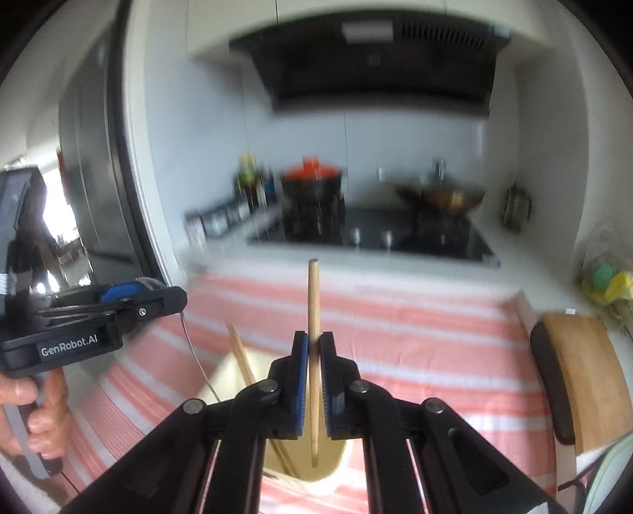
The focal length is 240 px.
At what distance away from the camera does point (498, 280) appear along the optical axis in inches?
18.03

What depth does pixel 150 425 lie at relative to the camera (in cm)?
27.9

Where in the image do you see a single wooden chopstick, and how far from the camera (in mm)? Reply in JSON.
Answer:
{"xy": [313, 301], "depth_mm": 130}

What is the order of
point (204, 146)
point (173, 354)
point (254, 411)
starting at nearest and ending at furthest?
point (254, 411) < point (173, 354) < point (204, 146)

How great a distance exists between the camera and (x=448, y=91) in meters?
0.57

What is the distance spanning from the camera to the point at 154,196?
1.988 feet

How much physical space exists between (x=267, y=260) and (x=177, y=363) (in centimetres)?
34.1

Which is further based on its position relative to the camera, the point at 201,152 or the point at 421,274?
the point at 201,152

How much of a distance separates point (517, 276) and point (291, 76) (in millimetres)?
979

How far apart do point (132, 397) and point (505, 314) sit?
807 mm

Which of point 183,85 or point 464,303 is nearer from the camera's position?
point 464,303

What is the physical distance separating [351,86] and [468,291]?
777 mm

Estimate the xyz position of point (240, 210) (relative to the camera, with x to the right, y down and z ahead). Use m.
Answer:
(-0.281, -0.248, 0.910)

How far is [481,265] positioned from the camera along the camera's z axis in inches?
20.46

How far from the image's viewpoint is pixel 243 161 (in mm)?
985

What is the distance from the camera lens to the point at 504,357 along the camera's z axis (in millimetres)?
334

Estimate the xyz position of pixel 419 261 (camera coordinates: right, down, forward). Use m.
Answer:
(0.265, -0.031, 0.562)

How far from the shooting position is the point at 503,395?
269mm
